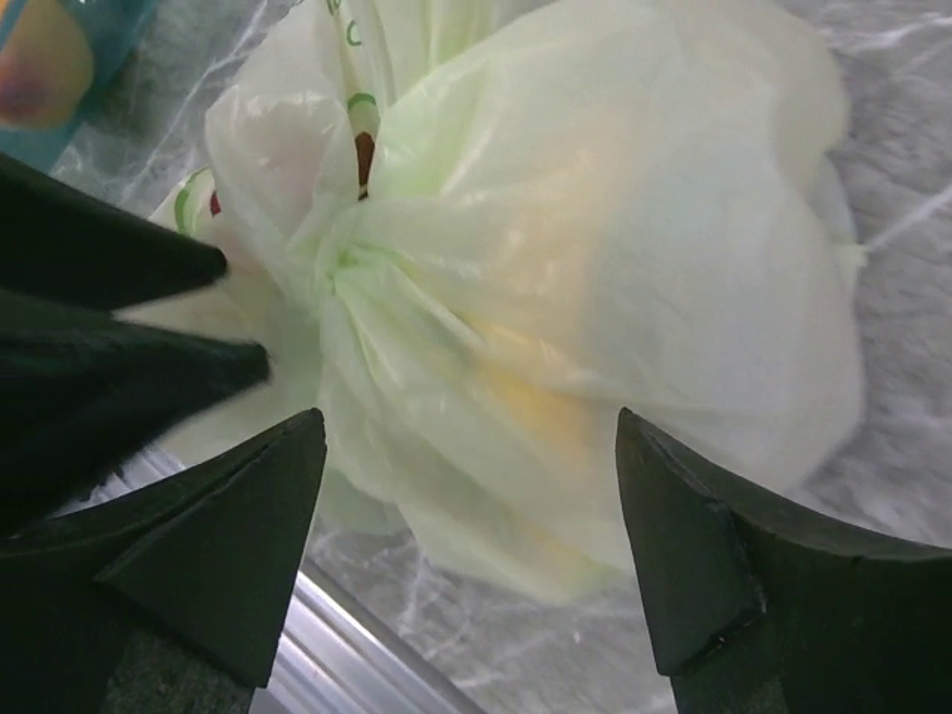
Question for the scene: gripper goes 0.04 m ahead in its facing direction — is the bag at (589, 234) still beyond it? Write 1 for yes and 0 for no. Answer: 0
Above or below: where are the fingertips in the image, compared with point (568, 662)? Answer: Above.
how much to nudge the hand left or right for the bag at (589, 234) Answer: 1.1 in right.
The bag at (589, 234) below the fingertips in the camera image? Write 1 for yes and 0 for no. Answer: 0.
